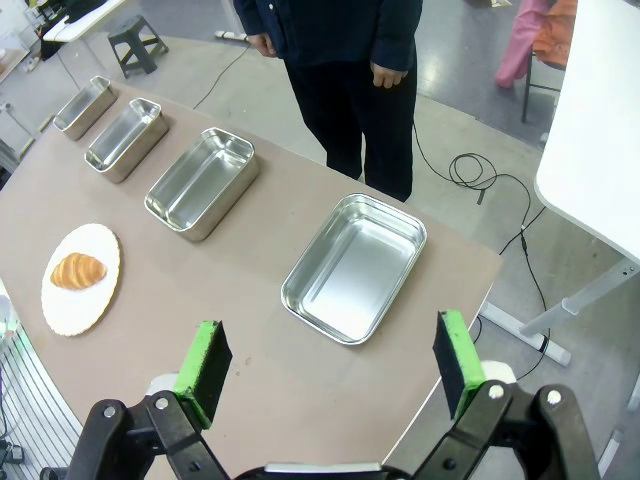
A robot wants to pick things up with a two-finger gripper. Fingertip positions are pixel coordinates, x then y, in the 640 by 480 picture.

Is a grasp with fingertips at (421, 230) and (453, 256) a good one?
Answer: No

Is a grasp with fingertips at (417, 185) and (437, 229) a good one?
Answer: No

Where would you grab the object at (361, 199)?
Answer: [[393, 257], [424, 286]]

